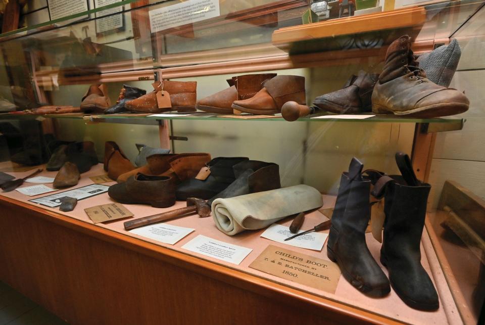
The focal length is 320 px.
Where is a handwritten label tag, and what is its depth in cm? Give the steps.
Position in the image: (298, 268)
Edge pixels: (257, 257), (339, 278)
Span in the image = sqrt((339 - 257)**2 + (278 - 257)**2) = 85 px
Physical span ~ 14.2 cm
Depth = focal length * physical span / span in the image = 320 * 14.2 / 85 = 53.5 cm
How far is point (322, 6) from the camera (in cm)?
74.2
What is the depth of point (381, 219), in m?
0.54
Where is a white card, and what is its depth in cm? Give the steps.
Position in the image: (217, 249)
Edge pixels: (183, 245), (247, 255)
Span in the image = sqrt((247 - 183)**2 + (255 - 245)**2) = 65 px
Physical span ~ 12.2 cm
Depth = focal length * physical span / span in the image = 320 * 12.2 / 65 = 60.1 cm
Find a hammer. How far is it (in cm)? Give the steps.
Position in the image: (173, 214)
Edge pixels: (124, 225), (208, 205)
Span in the image = sqrt((208 - 124)**2 + (225 - 205)**2) = 86 px
Physical span ~ 20.4 cm
Depth = focal length * physical span / span in the image = 320 * 20.4 / 86 = 75.9 cm
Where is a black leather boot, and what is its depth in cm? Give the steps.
Position in the image: (407, 239)
Edge pixels: (398, 152), (413, 307)
Span in the image = sqrt((413 - 398)**2 + (307 - 152)**2) = 156 px
Physical span ~ 24.1 cm
Depth = focal length * physical span / span in the image = 320 * 24.1 / 156 = 49.4 cm
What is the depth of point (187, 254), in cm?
59.7
